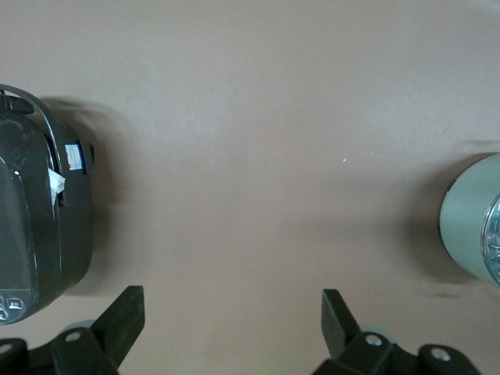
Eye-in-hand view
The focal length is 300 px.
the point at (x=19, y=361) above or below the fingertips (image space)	below
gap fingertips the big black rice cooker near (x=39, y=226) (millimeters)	424
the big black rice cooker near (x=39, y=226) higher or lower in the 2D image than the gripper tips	higher
